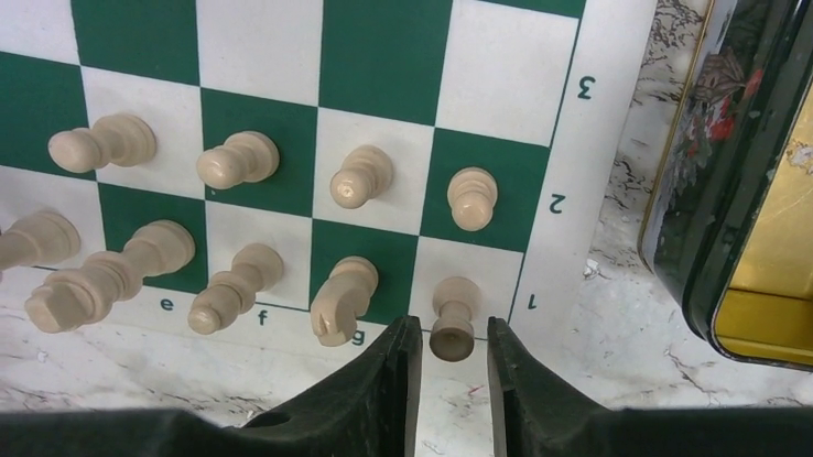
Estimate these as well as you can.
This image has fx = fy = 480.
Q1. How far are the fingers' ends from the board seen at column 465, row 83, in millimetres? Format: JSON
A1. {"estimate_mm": 75}

